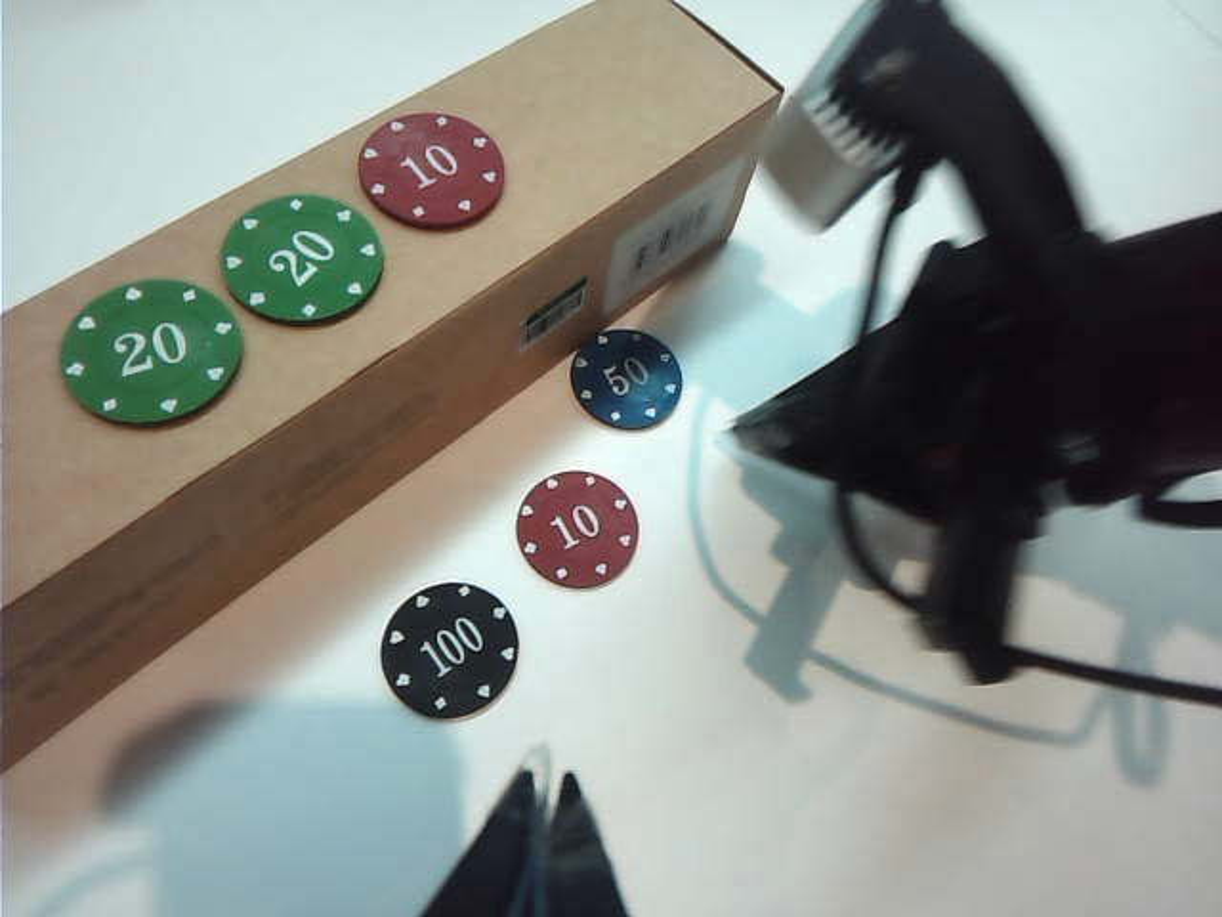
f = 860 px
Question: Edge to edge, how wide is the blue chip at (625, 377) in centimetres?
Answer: 3.8 cm.

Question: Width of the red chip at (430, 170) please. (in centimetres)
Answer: 3.8 cm.

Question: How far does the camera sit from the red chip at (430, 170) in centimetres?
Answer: 23.4 cm.

